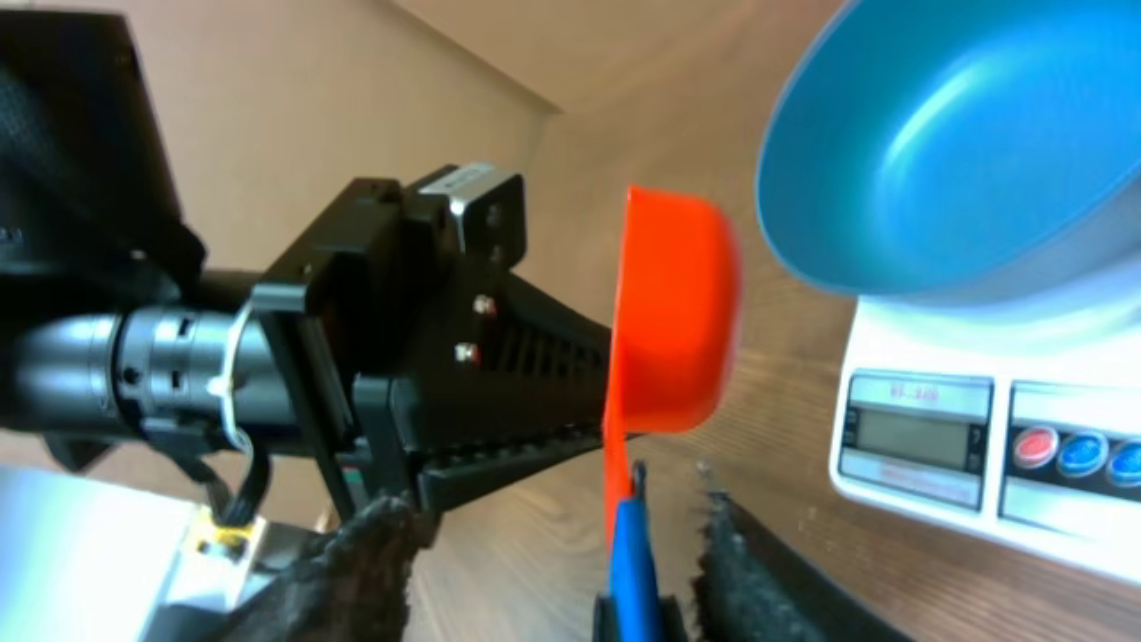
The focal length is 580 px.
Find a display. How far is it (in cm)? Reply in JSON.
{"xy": [917, 437], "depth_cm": 26.2}
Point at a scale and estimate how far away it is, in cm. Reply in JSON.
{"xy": [988, 436], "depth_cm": 23.7}
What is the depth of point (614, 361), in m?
0.122
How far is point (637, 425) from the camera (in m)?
0.134
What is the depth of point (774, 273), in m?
0.403
